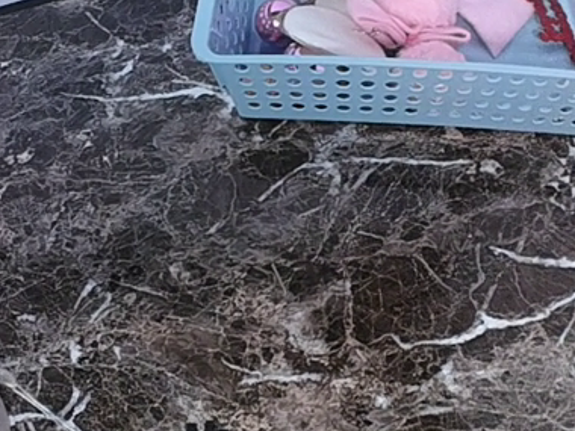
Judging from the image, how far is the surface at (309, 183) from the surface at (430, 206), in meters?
Best guess: 0.081 m.

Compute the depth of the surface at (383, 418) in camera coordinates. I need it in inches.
11.4 in, roughly.

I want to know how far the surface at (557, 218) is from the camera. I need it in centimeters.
Looks like 31.9 cm.

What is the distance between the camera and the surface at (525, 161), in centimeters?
Depth: 33.4 cm.

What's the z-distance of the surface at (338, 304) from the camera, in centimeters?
That's 31.4 cm.

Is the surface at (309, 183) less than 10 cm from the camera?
No.

